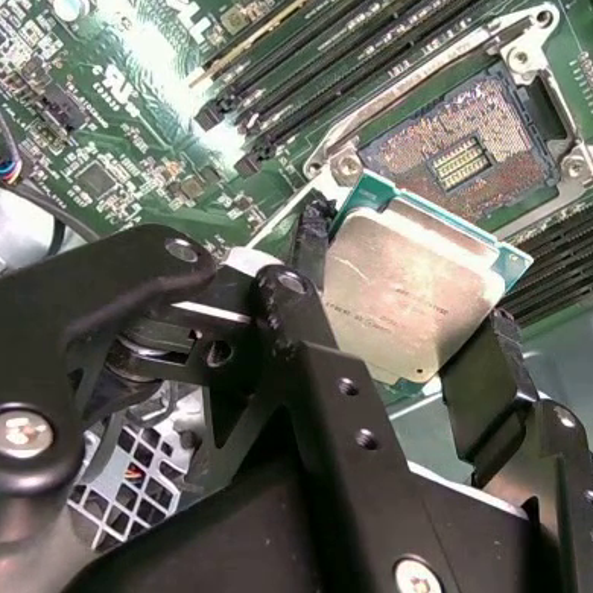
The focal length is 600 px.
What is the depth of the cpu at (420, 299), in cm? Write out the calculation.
Physical size ≈ 4.2 cm
Opposite edges: (327, 250), (476, 329)
Apparent size = √((476 - 327)² + (329 - 250)²) = 169 px
Distance from the camera = focal length × physical size / apparent size = 600 × 4.2 / 169 = 14.9 cm
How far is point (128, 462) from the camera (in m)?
0.295
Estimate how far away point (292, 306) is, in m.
0.109
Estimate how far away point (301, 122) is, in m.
0.217
